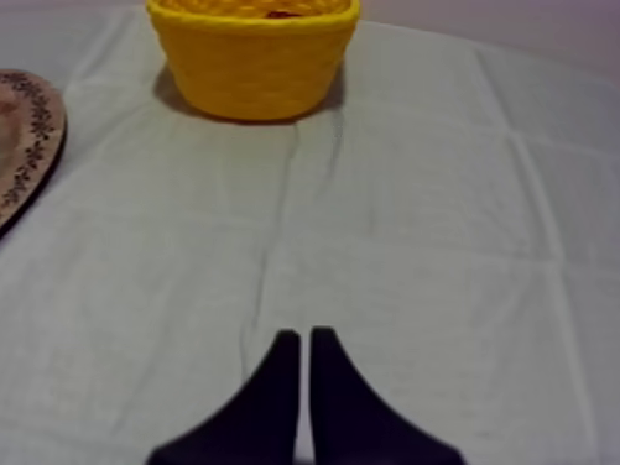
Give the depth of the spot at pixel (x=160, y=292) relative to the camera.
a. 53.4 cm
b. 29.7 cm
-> b
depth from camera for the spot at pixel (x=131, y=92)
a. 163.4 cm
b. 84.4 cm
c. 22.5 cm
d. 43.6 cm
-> d
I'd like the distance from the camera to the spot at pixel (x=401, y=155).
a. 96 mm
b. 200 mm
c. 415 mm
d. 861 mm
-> c
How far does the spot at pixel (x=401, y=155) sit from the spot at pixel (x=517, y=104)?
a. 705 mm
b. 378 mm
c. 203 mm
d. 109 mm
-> c
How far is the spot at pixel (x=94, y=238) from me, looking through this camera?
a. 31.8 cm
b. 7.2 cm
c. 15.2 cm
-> a
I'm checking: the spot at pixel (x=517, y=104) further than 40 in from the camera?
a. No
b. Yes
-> a
